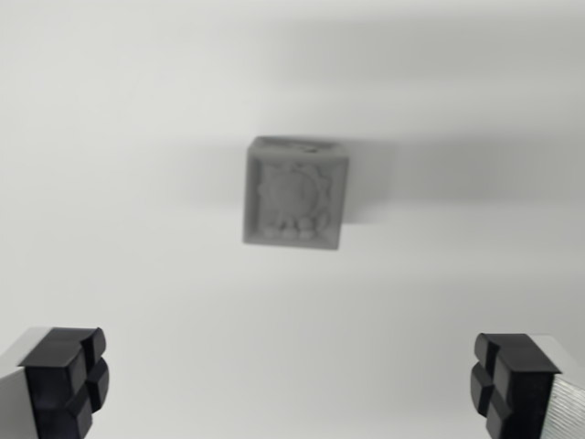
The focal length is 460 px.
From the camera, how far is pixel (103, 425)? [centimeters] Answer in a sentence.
Seen from the camera, pixel (103, 425) lies at a depth of 35.5 cm.
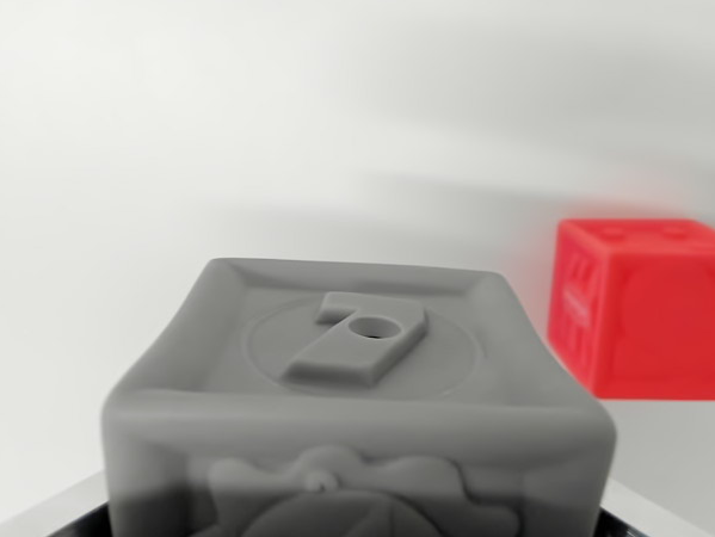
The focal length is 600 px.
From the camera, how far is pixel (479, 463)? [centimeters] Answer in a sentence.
Seen from the camera, pixel (479, 463) lies at a depth of 7.0 cm.
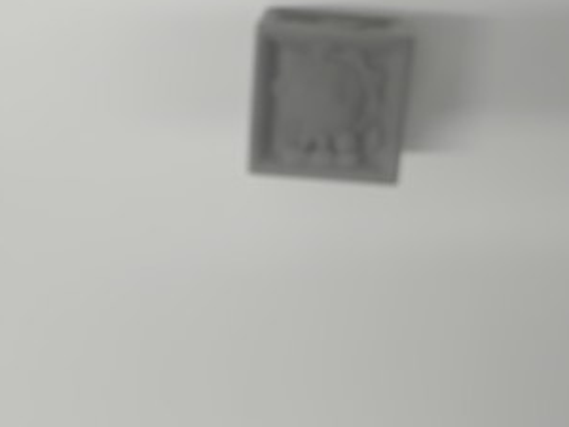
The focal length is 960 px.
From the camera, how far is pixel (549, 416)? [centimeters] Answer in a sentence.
Seen from the camera, pixel (549, 416) lies at a depth of 41.9 cm.
